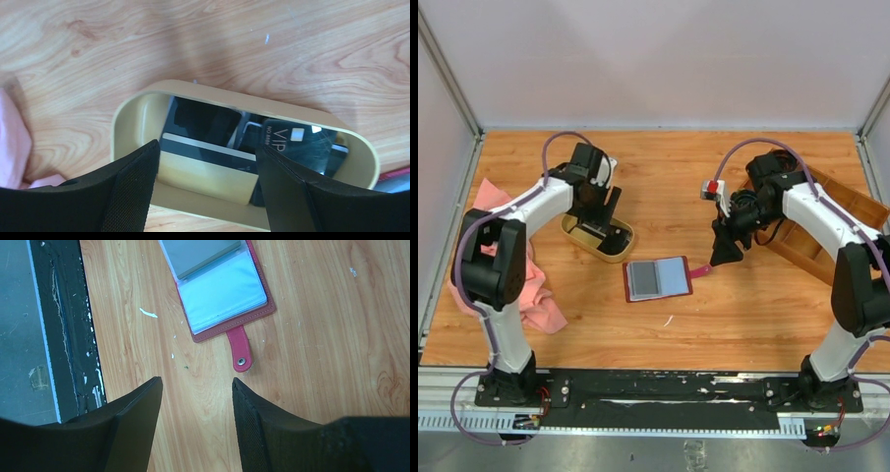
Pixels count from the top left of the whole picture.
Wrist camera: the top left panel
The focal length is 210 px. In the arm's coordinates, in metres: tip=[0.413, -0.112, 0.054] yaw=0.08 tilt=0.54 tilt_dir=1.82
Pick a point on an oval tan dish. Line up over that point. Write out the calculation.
Oval tan dish: at (127, 119)
Where the gripper would land: (210, 132)
Offset right in the picture: about -0.064 m
Offset up in the picture: about 0.012 m
Picture right, in the arm's axes = (cos(yaw), sin(yaw)) = (cos(0.08), sin(0.08)) = (0.997, 0.080)
Picture up, in the arm's axes = (-sin(yaw), cos(yaw)) = (-0.080, 0.997)
Move = offset right * picture right + offset up * picture up = -0.064 * (0.997, 0.080) + 0.012 * (-0.080, 0.997) = (-0.065, 0.007) m
Target = tip + move = (0.413, -0.112) + (-0.065, 0.007) = (0.348, -0.105) m
Distance to move = sqrt((-0.065)^2 + 0.007^2) = 0.065 m
Lined up before the move (within 0.02 m)? 0.065 >= 0.02, so no
